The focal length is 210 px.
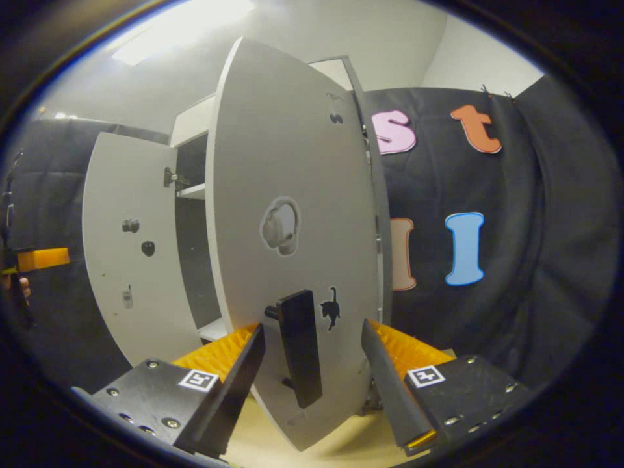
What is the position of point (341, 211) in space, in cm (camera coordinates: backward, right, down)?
(-24.6, 3.5, -3.0)

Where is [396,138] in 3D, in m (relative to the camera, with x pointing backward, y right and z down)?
(-0.656, 0.315, -0.406)

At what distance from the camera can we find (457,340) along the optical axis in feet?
1.974

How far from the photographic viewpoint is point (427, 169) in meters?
0.622

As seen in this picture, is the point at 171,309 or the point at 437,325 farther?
the point at 437,325

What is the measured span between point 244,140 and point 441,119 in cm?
83.4

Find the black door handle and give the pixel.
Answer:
(300, 354)

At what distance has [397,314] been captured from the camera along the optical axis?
2.303 ft

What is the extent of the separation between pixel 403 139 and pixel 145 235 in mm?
874

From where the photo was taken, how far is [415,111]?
62.9 cm

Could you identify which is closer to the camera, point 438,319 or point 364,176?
point 364,176

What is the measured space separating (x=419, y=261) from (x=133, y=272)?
0.846 metres

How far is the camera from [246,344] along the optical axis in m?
0.110

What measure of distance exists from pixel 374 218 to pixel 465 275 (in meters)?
0.566

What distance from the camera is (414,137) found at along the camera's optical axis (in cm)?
63.2

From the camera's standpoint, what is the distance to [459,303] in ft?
1.986

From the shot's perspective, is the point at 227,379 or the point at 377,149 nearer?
the point at 227,379

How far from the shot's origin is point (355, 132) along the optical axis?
0.296m
